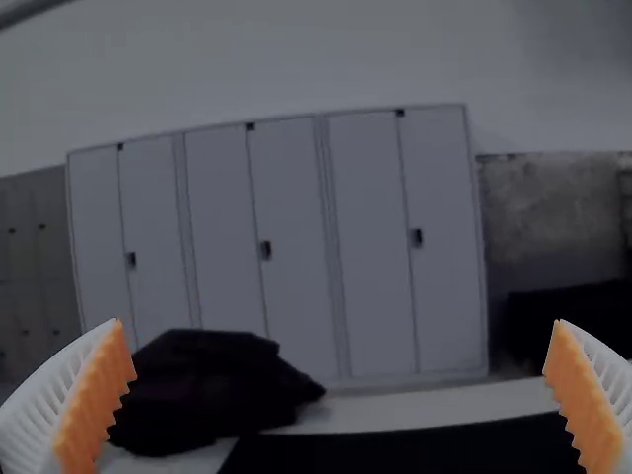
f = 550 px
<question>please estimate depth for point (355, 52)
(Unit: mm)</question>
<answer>The camera is 3838 mm from point (355, 52).</answer>
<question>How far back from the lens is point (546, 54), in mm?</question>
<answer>I'd say 3911 mm.</answer>
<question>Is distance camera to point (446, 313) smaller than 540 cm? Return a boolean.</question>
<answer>True</answer>
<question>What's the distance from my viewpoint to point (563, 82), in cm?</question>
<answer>About 392.4 cm from the camera.</answer>
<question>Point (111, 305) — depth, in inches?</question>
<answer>It's about 144.7 in away.</answer>
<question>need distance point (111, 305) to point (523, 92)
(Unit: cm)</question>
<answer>~355.8 cm</answer>
